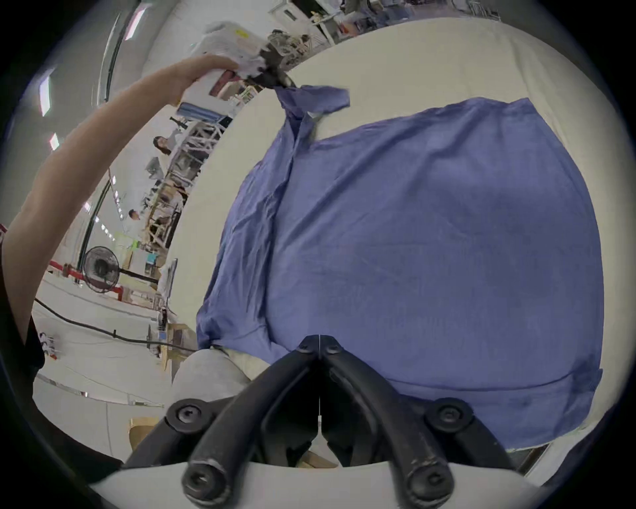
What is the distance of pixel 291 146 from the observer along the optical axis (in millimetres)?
325

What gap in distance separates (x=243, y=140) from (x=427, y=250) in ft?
2.270

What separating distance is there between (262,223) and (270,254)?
61 millimetres

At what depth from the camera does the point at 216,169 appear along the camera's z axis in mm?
651

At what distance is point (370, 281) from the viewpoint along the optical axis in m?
0.171

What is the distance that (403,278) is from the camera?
15.3 centimetres

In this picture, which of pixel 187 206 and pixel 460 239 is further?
pixel 187 206

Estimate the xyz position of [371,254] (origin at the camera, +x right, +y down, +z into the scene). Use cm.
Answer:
(5.2, -0.1, 17.7)

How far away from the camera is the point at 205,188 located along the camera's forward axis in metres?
0.659

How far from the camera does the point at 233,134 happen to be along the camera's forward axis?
755mm

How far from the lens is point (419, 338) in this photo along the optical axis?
12.8cm

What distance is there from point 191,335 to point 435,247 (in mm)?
1972

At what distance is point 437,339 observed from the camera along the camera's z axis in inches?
4.72

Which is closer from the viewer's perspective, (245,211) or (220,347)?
(220,347)

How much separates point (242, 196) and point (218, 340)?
28.9 cm

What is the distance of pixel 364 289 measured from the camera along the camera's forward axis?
172 mm

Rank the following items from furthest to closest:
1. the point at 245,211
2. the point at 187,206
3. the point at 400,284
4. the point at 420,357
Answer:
1. the point at 187,206
2. the point at 245,211
3. the point at 400,284
4. the point at 420,357

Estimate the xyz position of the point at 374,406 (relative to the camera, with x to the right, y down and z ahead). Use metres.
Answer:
(0.030, 0.079, 0.074)

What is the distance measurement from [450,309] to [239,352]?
0.906 ft

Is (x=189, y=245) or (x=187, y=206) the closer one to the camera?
(x=189, y=245)

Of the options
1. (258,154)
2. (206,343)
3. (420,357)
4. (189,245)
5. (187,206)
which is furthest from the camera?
(187,206)

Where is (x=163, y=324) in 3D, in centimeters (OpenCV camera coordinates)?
(-117.7, 53.1, 105.4)

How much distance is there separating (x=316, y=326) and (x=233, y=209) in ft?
1.074
